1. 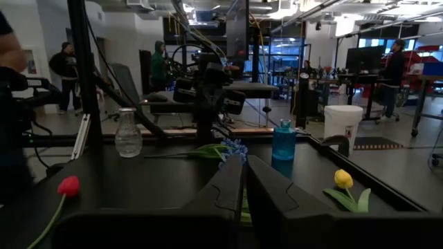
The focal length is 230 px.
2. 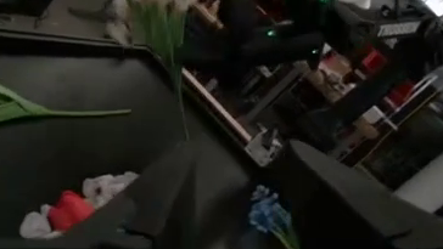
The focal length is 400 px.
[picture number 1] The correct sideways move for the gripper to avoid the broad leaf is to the left.
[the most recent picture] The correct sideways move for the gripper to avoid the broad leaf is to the right.
